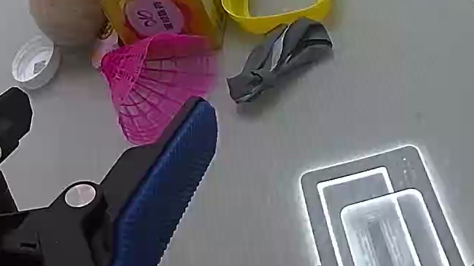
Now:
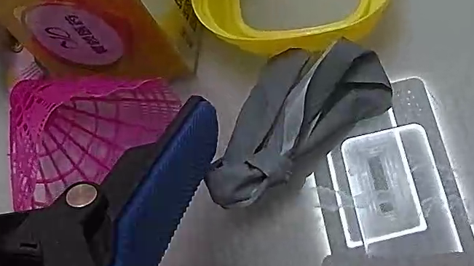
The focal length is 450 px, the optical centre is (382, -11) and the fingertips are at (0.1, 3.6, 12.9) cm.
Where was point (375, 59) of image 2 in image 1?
[322, 27]
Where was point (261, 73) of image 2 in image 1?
[260, 40]
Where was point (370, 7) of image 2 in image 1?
out of view
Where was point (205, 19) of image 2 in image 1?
[229, 11]
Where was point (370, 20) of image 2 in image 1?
[321, 7]
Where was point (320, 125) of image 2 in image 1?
[292, 60]
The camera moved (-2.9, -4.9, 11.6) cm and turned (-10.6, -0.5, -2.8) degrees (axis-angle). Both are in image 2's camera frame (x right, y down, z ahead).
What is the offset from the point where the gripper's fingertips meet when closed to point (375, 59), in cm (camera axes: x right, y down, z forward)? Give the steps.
Match in image 1: (322, 27)
Lens distortion: small
Corrected for the turn = (322, 27) rotated by (10.6, 0.5, 2.8) degrees = (326, -59)
Shift in y = -59 - 59 = -118 px
Pixels from centre = -59 - (-11) = -48 px
Depth = (focal length * move down - pixels from centre * move ahead) / shift = (450 * (-4.9) - (-48) * 11.6) / (-118) = (-2205 - (-556.8)) / (-118) = -1648.2 / (-118) = 14.0 cm
Right of the camera = (x - centre x) * depth / focal length = (375 - 382) * 14.0 / 450 = -0.2 cm
Down from the camera = (y - centre y) * depth / focal length = (59 - (-11)) * 14.0 / 450 = 2.2 cm
From the fingertips = (right, down, depth) - fingertips = (-0.2, 2.2, 14.0) - (0.1, 3.6, 12.9) = (-0.3, -1.4, 1.1) cm
Between the fingers? maybe
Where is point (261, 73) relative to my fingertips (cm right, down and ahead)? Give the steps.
Match in image 1: (260, 40)
Lens distortion: small
Corrected for the turn = (260, 40) rotated by (10.6, 0.5, 2.8) degrees = (264, -49)
Shift in y = -49 - 73 = -122 px
Pixels from centre = -49 - (-11) = -38 px
Depth = (focal length * move down - pixels from centre * move ahead) / shift = (450 * (-4.9) - (-38) * 11.6) / (-122) = (-2205 - (-440.8)) / (-122) = -1764.2 / (-122) = 14.5 cm
Right of the camera: about -4.0 cm
Down from the camera: about 2.8 cm
From the fingertips = (right, down, depth) - fingertips = (-4.0, 2.8, 14.5) - (0.1, 3.6, 12.9) = (-4.1, -0.8, 1.6) cm
Between the fingers? no
